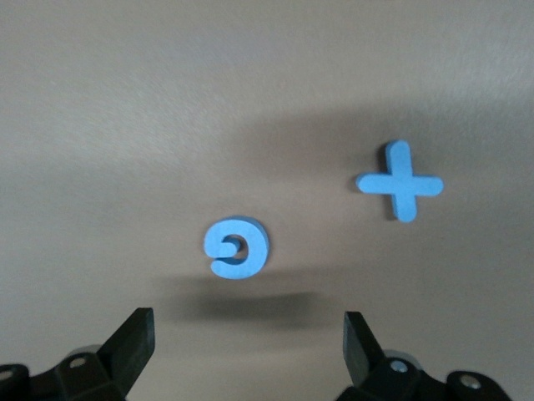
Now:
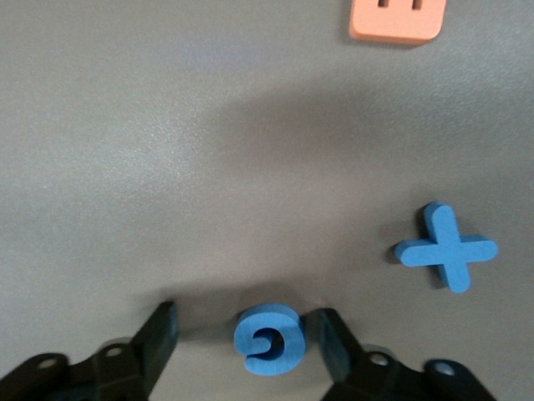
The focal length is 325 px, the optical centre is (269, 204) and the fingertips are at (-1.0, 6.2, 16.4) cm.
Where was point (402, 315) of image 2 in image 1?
[355, 240]
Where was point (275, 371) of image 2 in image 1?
[238, 275]
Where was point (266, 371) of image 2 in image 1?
[230, 274]
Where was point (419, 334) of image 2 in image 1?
[368, 259]
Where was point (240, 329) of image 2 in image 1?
[211, 233]
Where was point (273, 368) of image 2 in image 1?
[236, 272]
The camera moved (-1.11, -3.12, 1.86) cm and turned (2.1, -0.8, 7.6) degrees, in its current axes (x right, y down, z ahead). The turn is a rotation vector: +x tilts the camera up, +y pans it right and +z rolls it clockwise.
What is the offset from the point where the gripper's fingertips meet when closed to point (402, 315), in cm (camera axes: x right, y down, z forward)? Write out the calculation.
In image 1: (355, 240)
Lens distortion: small
Corrected for the turn = (355, 240) rotated by (-2.1, 0.8, -7.6) degrees = (365, 240)
Parallax in y = 240 - 315 = -75 px
Pixels from centre = 240 - 204 = 36 px
Depth = (focal length * move down - pixels from centre * move ahead) / parallax = (325 * (-3.12) - 36 * 1.86) / (-75) = (-1014 - 66.96) / (-75) = -1080.96 / (-75) = 14.4 cm
Right of the camera = (x - centre x) * depth / focal length = (402 - 269) * 14.4 / 325 = 5.9 cm
Down from the camera = (y - centre y) * depth / focal length = (315 - 204) * 14.4 / 325 = 4.9 cm
Offset = (right, down, depth) - fingertips = (5.9, 4.9, 14.4) - (-1.0, 6.2, 16.4) = (6.9, -1.3, -2.0) cm
Is that point where the fingertips would close? no
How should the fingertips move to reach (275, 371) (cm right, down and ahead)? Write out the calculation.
In image 1: (238, 275)
Lens distortion: small
Corrected for the turn = (238, 275) rotated by (-2.1, 0.8, -7.6) degrees = (253, 291)
Parallax in y = 291 - 371 = -80 px
Pixels from centre = 291 - 204 = 87 px
Depth = (focal length * move down - pixels from centre * move ahead) / parallax = (325 * (-3.12) - 87 * 1.86) / (-80) = (-1014 - 161.82) / (-80) = -1175.82 / (-80) = 14.7 cm
Right of the camera = (x - centre x) * depth / focal length = (275 - 269) * 14.7 / 325 = 0.3 cm
Down from the camera = (y - centre y) * depth / focal length = (371 - 204) * 14.7 / 325 = 7.6 cm
Offset = (right, down, depth) - fingertips = (0.3, 7.6, 14.7) - (-1.0, 6.2, 16.4) = (1.3, 1.4, -1.7) cm
Is that point where the fingertips would close? maybe
